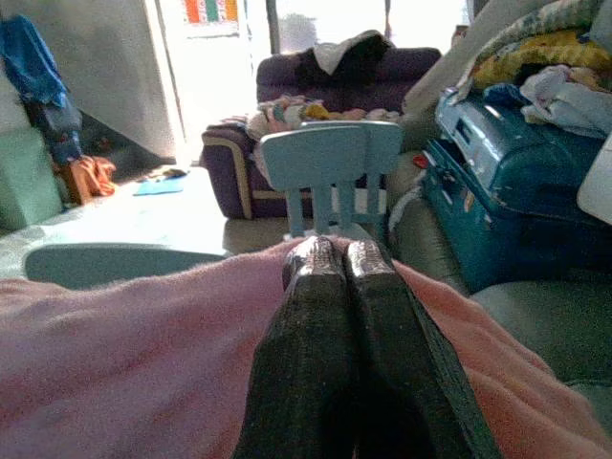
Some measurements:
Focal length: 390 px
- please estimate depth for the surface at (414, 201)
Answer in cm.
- 121.4 cm.
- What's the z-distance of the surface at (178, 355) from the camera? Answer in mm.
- 98 mm.
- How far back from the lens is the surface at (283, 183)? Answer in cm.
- 127.4 cm.
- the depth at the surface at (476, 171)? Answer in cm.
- 73.1 cm.
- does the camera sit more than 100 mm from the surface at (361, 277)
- Nope.
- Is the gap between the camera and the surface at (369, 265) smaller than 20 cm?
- Yep.
